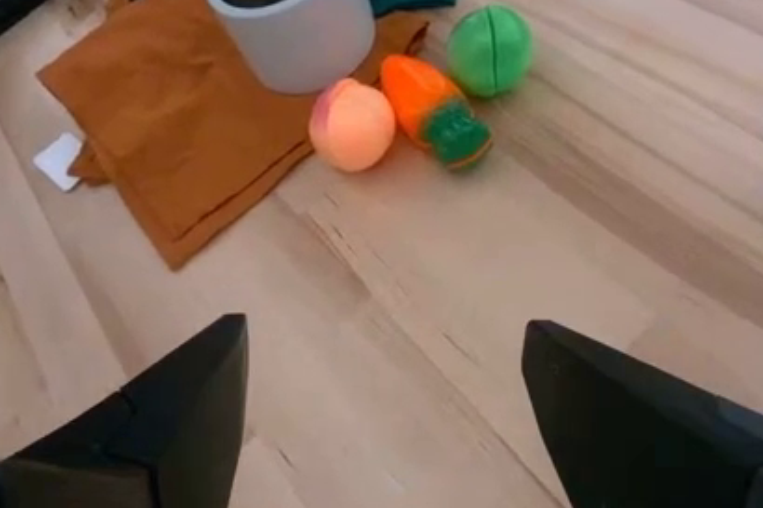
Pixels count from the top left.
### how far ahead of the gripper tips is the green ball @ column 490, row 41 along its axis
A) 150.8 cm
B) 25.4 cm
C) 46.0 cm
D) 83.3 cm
B) 25.4 cm

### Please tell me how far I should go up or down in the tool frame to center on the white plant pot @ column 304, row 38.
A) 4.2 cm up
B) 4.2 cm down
A) 4.2 cm up

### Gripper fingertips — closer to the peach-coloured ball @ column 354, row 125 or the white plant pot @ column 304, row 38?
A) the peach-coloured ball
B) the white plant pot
A) the peach-coloured ball

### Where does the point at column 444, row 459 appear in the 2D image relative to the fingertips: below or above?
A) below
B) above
A) below

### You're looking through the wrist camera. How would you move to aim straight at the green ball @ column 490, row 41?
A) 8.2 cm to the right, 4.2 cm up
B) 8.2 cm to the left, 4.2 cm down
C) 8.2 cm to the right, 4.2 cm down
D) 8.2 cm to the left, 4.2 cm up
A) 8.2 cm to the right, 4.2 cm up

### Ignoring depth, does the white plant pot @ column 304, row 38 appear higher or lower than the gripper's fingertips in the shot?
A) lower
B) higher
B) higher

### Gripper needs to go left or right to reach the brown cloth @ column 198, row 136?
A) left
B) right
A) left

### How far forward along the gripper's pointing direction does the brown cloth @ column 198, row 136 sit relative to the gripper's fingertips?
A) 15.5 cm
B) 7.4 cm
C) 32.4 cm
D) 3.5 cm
C) 32.4 cm

